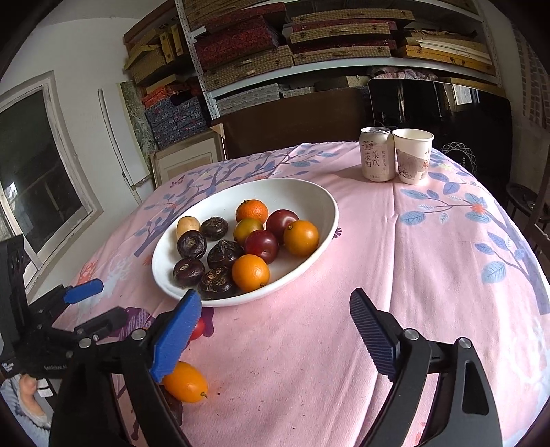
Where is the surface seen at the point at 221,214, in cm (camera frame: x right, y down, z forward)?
(-9.5, -3.5, 35.7)

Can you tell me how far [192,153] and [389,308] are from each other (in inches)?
54.36

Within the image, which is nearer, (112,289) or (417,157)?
(417,157)

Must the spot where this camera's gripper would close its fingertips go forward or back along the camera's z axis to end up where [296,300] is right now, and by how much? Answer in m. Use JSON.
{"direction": "forward", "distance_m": 0.071}

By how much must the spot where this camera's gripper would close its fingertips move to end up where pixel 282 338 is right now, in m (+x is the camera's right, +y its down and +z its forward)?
(0.004, 0.055, 0.041)

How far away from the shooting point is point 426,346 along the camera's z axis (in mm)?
58

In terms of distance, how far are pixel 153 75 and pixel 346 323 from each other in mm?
1795

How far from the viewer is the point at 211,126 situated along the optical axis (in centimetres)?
111.6

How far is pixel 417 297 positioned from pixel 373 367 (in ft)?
0.25

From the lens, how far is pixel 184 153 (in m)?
1.24

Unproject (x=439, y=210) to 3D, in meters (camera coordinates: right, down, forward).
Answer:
(0.223, -0.033, 0.227)

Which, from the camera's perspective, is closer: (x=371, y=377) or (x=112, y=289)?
(x=371, y=377)

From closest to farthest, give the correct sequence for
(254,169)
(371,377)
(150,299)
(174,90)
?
(371,377)
(150,299)
(254,169)
(174,90)

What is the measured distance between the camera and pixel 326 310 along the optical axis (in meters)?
0.18

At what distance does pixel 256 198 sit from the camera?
362 millimetres

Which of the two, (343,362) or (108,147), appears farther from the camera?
(108,147)

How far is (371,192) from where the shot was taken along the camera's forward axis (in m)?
0.32

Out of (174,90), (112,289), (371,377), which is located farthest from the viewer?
(174,90)

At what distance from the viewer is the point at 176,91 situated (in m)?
1.21

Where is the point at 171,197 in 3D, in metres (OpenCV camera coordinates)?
(-0.301, -0.105, 0.545)

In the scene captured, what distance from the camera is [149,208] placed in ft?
1.71

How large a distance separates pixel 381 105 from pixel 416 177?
0.78 metres

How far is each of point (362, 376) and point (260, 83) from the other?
1345mm

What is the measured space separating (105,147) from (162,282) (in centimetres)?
143.6

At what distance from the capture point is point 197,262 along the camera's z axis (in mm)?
237

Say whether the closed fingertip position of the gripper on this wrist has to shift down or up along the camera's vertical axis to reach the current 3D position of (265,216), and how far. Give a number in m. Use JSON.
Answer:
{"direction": "up", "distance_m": 0.061}

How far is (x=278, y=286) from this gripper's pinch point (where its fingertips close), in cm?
4.5
